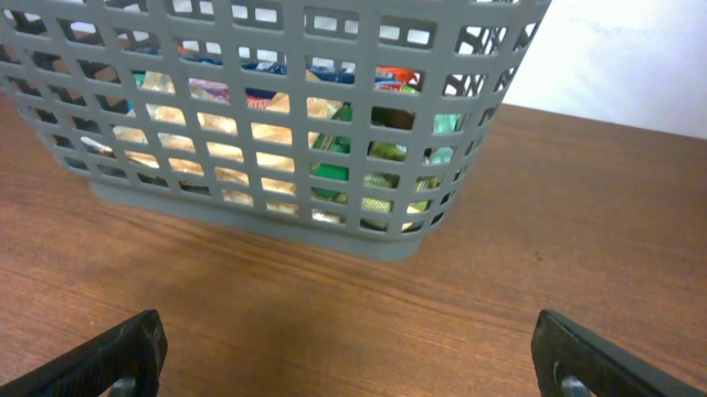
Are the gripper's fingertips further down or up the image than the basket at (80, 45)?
The gripper's fingertips are further down in the image.
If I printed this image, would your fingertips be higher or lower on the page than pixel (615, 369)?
In the image, the fingertips appear higher than pixel (615, 369).
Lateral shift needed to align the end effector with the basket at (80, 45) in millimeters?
I'd say 158 mm to the left.
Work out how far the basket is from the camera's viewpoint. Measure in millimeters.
Around 207 mm.
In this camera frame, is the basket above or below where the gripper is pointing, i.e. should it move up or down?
Go up.
